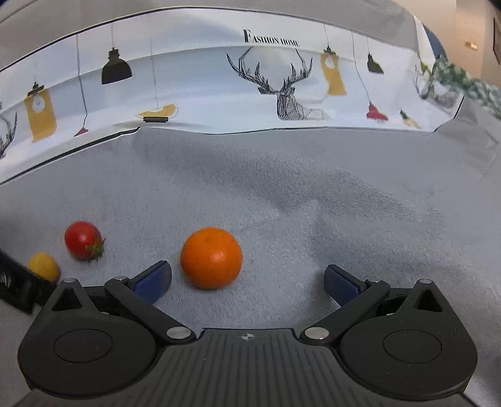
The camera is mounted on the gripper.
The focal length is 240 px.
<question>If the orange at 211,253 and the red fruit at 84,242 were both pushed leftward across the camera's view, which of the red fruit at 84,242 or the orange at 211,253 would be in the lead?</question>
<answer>the red fruit</answer>
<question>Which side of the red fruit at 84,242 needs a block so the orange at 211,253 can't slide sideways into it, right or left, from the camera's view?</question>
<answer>right</answer>
